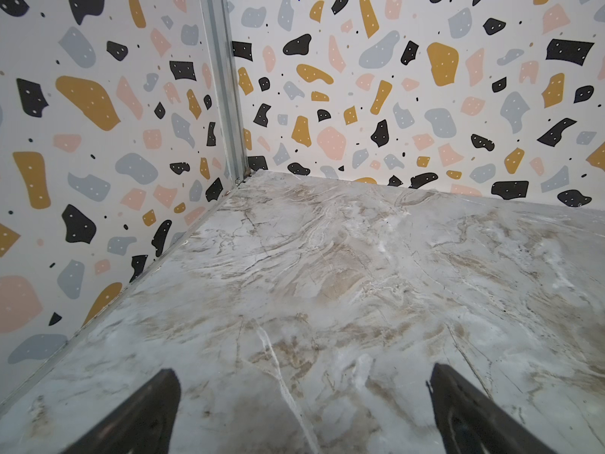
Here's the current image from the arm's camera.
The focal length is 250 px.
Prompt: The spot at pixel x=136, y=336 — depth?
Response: 9.2 inches

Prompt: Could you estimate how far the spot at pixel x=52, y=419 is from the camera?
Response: 7.3 inches

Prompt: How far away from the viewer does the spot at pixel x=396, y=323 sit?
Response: 9.3 inches

